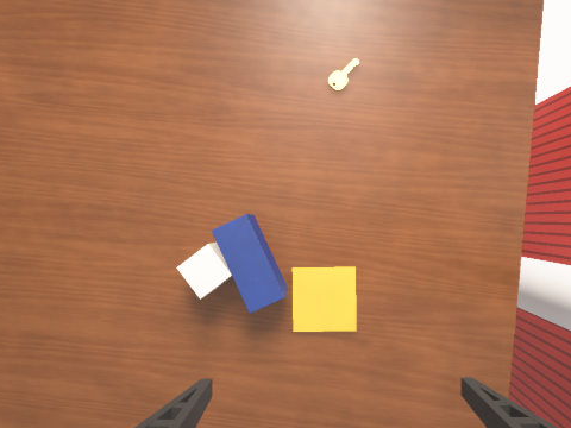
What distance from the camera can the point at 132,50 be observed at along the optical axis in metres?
0.394

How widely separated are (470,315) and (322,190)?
0.724 feet

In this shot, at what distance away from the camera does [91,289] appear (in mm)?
394

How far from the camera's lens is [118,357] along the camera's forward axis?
38.9 cm

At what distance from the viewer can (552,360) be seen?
1.744 ft

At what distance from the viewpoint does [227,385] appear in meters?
0.376

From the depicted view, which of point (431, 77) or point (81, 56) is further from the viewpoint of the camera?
point (81, 56)

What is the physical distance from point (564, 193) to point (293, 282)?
1.775 feet

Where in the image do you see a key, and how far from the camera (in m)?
(342, 76), 0.364 m

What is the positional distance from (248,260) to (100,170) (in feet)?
0.688

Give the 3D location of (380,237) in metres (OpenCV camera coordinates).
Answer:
(0.109, 0.027, 0.360)

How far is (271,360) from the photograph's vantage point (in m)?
0.371

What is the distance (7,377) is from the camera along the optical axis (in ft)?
1.321

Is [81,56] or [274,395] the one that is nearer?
[274,395]

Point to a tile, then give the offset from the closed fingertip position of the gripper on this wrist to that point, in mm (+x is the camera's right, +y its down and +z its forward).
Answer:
(324,300), offset (23, 26, 230)

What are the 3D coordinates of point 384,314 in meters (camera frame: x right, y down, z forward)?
(0.114, 0.115, 0.358)

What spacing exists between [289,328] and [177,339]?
5.07 inches

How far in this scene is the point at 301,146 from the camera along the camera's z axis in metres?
0.371

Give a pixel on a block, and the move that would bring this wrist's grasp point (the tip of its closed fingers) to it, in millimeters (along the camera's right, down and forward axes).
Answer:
(205,270), offset (-102, -14, 207)
